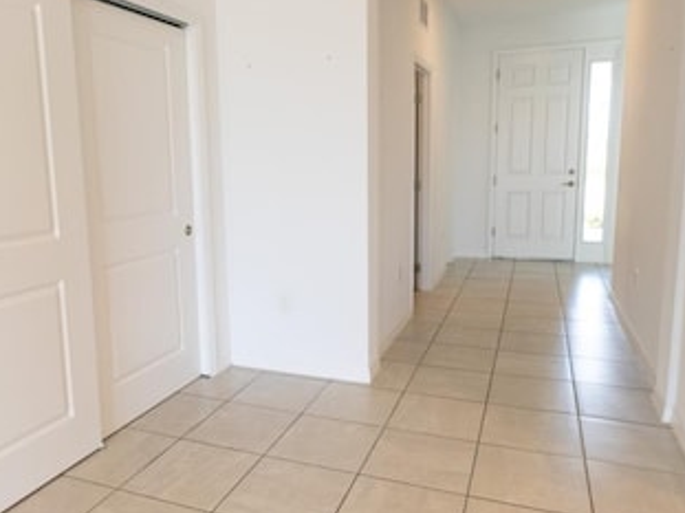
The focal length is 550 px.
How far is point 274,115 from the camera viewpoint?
2956mm

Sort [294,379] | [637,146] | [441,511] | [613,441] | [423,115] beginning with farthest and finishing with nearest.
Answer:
[423,115]
[637,146]
[294,379]
[613,441]
[441,511]

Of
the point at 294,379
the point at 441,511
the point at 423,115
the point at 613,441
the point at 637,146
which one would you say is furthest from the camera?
the point at 423,115

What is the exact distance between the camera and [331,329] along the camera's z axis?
309cm

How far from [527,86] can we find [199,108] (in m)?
4.48

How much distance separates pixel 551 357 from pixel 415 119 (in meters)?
2.13

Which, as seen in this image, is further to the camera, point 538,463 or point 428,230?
point 428,230

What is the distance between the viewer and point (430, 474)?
2238mm

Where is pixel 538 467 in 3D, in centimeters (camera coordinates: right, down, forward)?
(77, 84, 230)

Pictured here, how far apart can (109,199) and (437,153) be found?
12.0 ft

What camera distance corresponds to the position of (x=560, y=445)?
2472 millimetres

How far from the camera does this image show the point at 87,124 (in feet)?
7.29

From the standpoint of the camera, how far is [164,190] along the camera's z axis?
271 centimetres

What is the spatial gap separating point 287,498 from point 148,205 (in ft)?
4.81

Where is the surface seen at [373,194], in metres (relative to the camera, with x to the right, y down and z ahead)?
(0.15, -0.35, 3.01)

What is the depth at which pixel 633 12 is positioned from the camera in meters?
4.22

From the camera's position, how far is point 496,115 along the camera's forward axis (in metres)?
6.34

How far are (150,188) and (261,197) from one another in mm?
654

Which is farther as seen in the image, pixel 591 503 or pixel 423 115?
pixel 423 115

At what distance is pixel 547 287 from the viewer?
5.27 metres

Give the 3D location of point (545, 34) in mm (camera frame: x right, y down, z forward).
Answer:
(2157, -2423, 6053)

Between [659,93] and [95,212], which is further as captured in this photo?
[659,93]

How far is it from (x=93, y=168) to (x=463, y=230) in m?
5.11
